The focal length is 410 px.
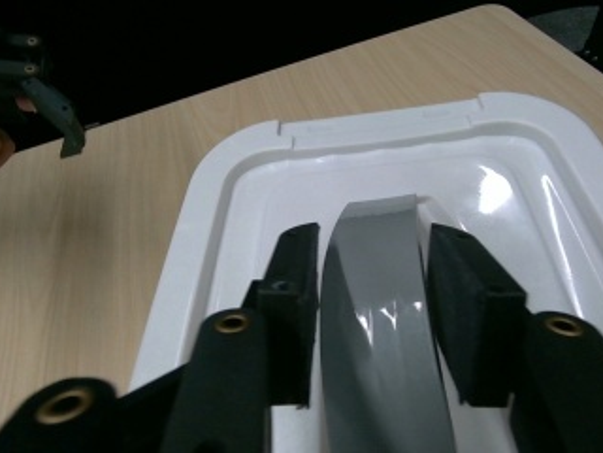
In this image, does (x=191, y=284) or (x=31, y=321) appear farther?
(x=31, y=321)

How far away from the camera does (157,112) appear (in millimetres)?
464

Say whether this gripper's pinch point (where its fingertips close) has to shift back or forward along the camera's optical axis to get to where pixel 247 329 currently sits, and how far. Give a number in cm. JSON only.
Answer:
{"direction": "back", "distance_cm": 4.0}

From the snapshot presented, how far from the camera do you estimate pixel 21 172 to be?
17.41 inches

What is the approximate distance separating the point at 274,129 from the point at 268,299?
133mm

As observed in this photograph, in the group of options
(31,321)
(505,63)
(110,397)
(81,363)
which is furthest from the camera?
(505,63)

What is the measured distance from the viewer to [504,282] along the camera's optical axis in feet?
0.240

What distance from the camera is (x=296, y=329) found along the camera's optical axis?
0.077 meters

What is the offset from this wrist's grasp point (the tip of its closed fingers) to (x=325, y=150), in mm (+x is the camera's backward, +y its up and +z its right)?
(-77, 44, -7)

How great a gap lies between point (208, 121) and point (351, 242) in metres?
0.363

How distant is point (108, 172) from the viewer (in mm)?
415

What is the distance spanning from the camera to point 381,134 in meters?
0.188

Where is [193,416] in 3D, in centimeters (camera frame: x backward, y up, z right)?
(-5.5, -2.5, -1.4)

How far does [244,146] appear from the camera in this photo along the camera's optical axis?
0.192 m

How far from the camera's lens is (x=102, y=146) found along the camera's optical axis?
445 millimetres

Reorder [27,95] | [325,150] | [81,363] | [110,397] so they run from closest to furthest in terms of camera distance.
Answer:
[110,397] < [325,150] < [27,95] < [81,363]

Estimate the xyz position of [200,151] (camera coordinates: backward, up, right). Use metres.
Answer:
(-0.407, 0.072, -0.097)

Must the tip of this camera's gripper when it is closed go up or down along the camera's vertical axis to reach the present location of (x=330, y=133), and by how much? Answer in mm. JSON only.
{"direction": "up", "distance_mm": 53}

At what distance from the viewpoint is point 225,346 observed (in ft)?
0.223

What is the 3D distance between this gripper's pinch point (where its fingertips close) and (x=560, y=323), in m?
0.052

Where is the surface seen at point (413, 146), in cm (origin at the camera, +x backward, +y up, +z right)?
(-18.7, 3.7, 5.2)

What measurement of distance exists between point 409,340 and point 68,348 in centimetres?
29.3

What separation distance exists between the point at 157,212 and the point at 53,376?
0.475 feet

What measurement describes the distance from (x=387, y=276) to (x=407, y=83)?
0.367 meters

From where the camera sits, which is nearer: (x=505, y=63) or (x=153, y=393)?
(x=153, y=393)

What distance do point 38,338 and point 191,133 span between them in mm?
227
